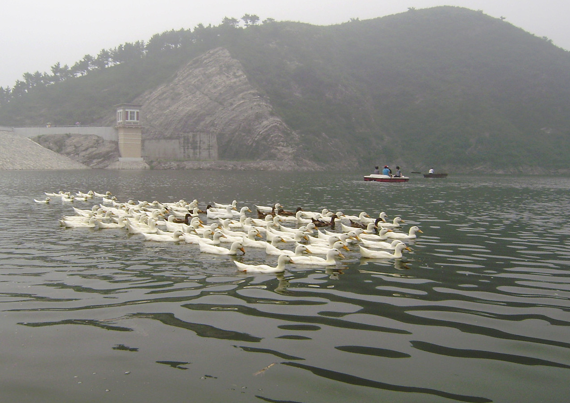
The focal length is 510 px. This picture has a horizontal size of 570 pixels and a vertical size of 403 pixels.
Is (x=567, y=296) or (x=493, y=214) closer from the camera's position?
(x=567, y=296)

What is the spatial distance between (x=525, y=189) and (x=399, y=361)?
46.9m

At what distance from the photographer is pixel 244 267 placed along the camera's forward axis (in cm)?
1298

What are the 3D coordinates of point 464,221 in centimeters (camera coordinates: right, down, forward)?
(864, 95, 2406)

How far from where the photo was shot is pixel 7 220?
21380 millimetres

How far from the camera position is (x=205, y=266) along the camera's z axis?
13.6 m

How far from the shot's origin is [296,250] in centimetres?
1481

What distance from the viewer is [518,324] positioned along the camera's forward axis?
9.29 metres

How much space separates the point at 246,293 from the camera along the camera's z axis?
11.1 meters

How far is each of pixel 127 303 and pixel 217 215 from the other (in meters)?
13.6

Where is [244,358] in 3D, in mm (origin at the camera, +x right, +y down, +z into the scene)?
(-610, 2362, 7625)

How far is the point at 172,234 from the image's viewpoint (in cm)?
1735

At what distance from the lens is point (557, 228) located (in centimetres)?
2226

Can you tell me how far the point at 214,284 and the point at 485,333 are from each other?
19.7ft

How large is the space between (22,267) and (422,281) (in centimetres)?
1006

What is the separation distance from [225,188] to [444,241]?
28.1 metres

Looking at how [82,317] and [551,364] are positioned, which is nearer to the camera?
[551,364]

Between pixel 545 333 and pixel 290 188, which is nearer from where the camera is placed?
pixel 545 333

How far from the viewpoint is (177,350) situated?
26.0 feet

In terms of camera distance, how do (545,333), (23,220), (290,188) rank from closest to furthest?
(545,333) < (23,220) < (290,188)

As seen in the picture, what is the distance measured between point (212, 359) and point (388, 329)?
322cm

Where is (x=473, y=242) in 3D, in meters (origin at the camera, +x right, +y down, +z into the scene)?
(6.88, 1.50, 18.14)

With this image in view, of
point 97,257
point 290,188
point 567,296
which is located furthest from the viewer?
point 290,188
